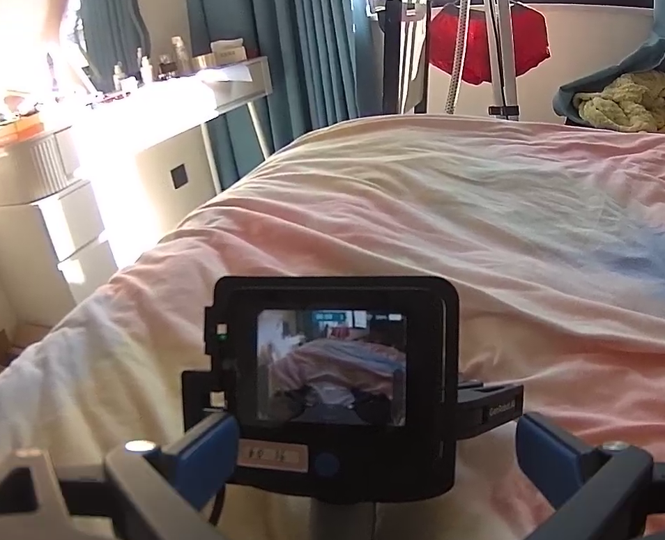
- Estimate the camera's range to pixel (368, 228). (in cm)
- around 56.0 centimetres
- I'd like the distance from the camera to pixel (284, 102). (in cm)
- around 209.0 centimetres
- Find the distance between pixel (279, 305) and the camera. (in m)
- around 0.206 metres
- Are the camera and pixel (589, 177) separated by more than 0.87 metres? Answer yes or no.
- no
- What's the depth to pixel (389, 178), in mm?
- around 670 millimetres
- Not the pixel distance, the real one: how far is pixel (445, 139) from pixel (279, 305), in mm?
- around 628 millimetres
